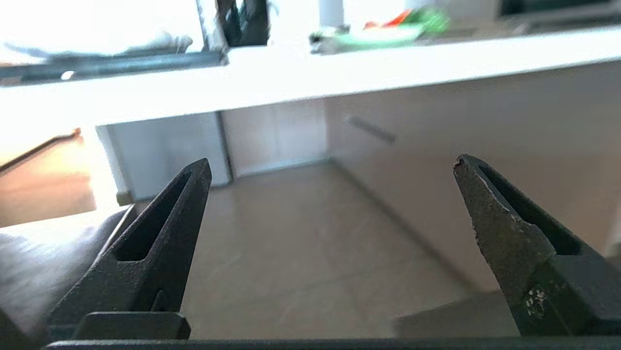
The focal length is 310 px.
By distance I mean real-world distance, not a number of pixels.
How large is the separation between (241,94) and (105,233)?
0.398m

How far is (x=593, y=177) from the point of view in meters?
0.610

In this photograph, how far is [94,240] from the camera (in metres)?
0.514

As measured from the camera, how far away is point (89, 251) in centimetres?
48.7

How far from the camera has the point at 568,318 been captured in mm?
64

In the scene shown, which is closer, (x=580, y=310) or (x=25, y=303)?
(x=580, y=310)

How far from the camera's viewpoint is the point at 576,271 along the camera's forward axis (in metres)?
0.067

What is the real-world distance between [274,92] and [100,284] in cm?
29.0

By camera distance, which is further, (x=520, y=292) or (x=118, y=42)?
(x=118, y=42)

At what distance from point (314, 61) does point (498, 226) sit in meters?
0.287

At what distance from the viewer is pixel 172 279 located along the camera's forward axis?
0.080 m

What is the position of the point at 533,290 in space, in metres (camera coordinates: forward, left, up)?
(0.074, -0.052, -0.028)

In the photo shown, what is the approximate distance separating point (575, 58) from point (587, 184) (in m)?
0.311

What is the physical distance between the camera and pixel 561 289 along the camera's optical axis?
0.215 feet

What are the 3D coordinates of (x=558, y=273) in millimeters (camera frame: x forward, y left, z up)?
(67, -53, -21)

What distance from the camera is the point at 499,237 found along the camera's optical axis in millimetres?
88

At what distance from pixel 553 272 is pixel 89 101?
35.1cm

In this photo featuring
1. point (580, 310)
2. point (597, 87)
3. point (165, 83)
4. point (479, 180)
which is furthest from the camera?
point (597, 87)

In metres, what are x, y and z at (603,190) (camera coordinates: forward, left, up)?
(0.596, -0.560, -0.029)

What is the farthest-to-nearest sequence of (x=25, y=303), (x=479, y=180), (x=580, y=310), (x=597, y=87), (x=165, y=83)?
1. (x=597, y=87)
2. (x=25, y=303)
3. (x=165, y=83)
4. (x=479, y=180)
5. (x=580, y=310)

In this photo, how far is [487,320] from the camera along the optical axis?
343 mm

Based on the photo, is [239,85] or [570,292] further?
[239,85]

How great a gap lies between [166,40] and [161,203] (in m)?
0.458
